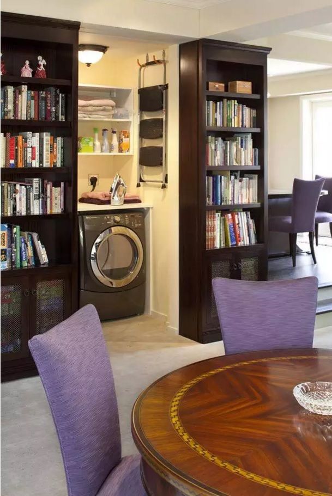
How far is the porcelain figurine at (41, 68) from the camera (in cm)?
424.2
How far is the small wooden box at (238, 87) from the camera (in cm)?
508.6
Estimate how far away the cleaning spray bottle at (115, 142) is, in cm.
580.9
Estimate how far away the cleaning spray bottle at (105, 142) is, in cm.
583.6
